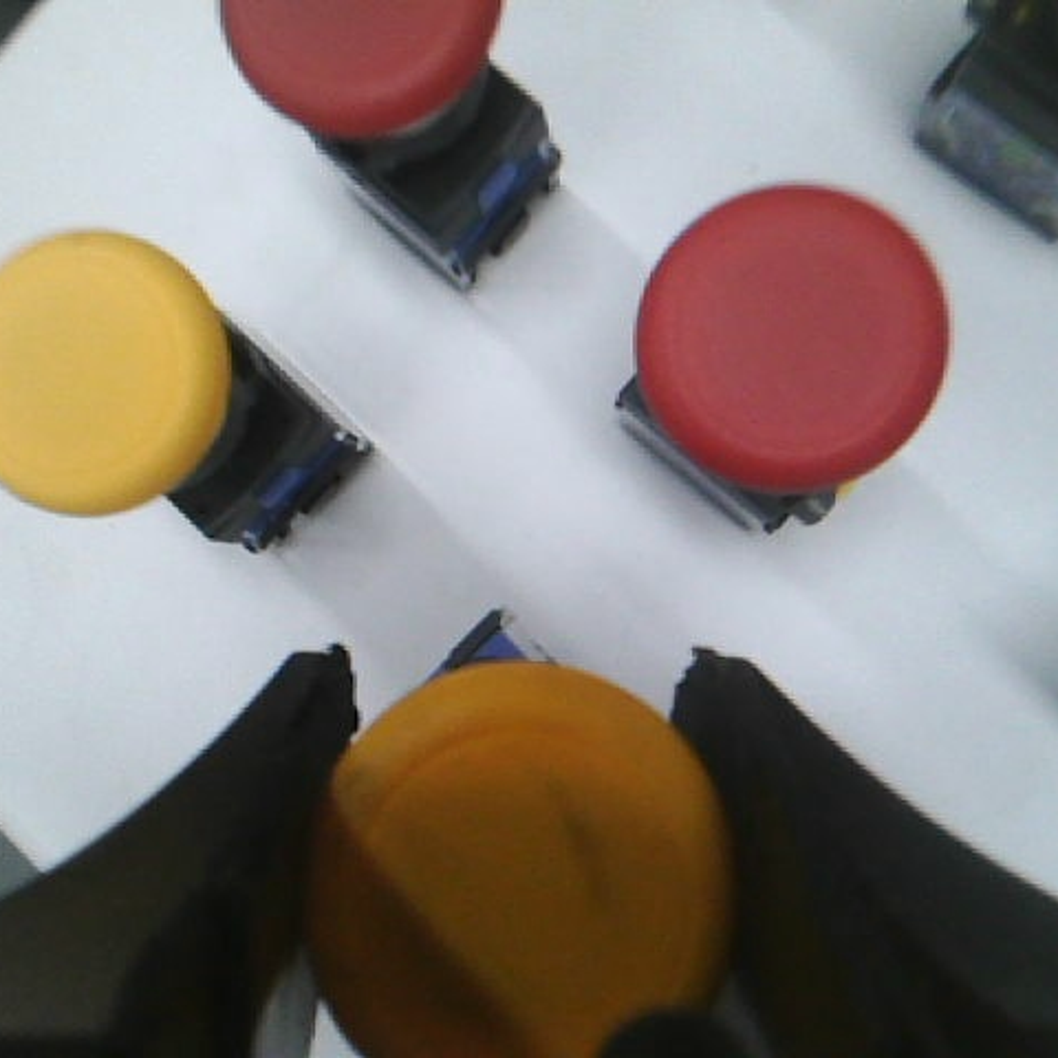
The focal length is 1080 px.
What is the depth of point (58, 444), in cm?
14.1
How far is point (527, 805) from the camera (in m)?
0.096
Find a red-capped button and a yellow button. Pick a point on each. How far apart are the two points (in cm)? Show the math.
Red-capped button: pixel (794, 318), depth ≈ 14.6 cm
Yellow button: pixel (89, 347), depth ≈ 14.1 cm
Gap across the image ≈ 9.3 cm
Depth gap = 14.6 - 14.1 = 0.5 cm
Distance = sqrt(gap across the image^2 + depth gap^2) = sqrt(9.3^2 + 0.5^2) = 9.3 cm
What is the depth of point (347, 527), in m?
0.226
